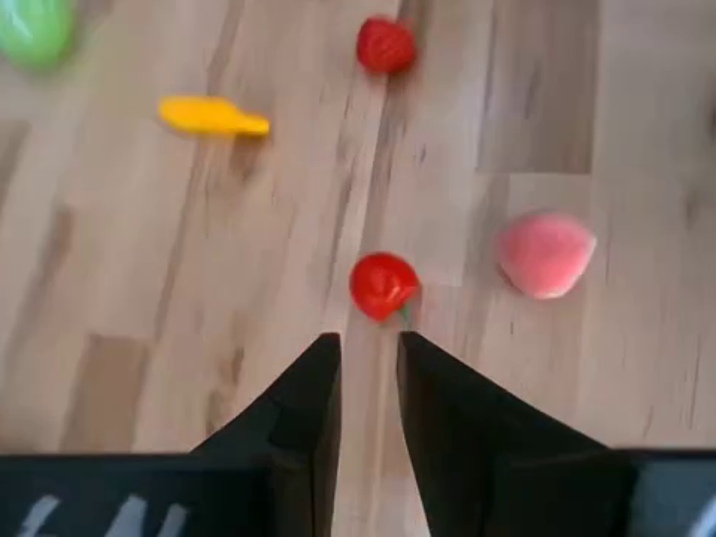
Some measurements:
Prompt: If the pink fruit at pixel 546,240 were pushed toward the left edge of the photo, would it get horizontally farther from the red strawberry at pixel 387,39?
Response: No.

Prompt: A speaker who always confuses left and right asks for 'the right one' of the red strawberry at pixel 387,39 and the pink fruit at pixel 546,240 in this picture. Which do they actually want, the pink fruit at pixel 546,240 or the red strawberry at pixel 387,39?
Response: The red strawberry.

